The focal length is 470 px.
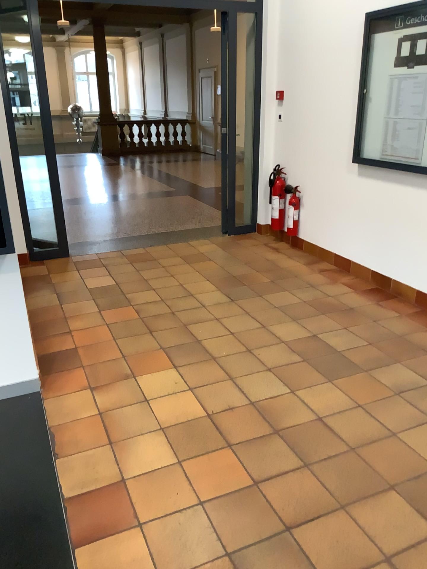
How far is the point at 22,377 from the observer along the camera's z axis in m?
2.57

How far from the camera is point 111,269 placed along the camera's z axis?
4383 millimetres

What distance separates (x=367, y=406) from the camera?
2.46 metres

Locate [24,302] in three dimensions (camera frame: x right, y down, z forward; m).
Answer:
(-1.47, 0.19, 3.70)

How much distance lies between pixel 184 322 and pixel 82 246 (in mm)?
2043

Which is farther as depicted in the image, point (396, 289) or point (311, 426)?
point (396, 289)

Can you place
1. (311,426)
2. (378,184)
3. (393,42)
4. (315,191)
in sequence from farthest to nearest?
(315,191) → (378,184) → (393,42) → (311,426)

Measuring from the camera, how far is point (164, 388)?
2623mm

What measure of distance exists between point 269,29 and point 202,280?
2.83m

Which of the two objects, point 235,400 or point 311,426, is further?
point 235,400

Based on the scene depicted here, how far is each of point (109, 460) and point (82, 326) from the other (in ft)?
4.55

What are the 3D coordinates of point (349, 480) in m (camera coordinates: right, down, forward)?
(0.57, 0.85, 1.99)

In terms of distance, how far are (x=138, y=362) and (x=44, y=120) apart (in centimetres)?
265

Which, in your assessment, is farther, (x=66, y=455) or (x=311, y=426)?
(x=311, y=426)

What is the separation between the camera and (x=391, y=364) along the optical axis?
2859mm

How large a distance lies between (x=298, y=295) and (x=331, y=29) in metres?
2.32

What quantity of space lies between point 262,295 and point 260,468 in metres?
1.93

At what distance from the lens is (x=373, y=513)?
6.00 feet

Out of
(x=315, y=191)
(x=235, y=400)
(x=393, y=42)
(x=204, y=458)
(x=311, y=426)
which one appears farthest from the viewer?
(x=315, y=191)

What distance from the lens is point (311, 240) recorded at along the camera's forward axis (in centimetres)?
481

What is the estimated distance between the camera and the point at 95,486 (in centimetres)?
195

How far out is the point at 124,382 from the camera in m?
2.68

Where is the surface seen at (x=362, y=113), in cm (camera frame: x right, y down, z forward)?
(122, -135, 386)
